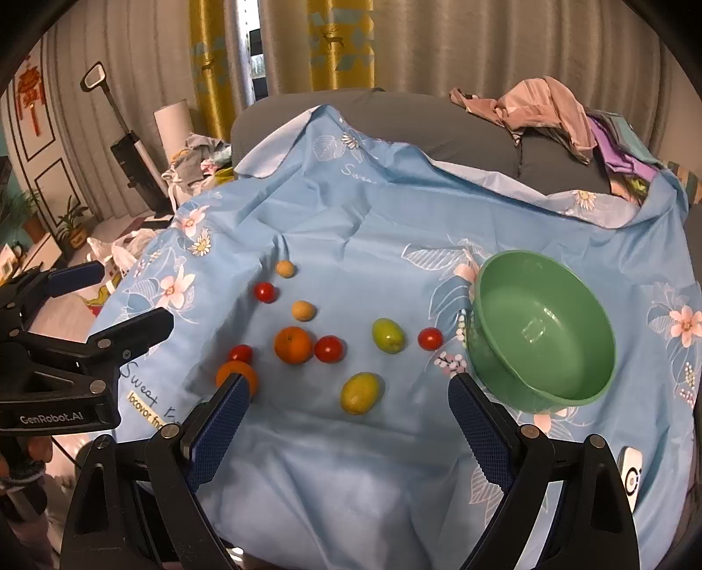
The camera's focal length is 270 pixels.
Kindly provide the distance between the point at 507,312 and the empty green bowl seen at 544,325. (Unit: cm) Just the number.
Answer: 6.4
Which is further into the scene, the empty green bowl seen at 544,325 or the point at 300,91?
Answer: point at 300,91
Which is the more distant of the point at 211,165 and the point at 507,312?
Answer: point at 211,165
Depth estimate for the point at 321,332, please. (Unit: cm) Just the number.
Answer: 33.0
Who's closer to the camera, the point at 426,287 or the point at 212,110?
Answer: point at 426,287
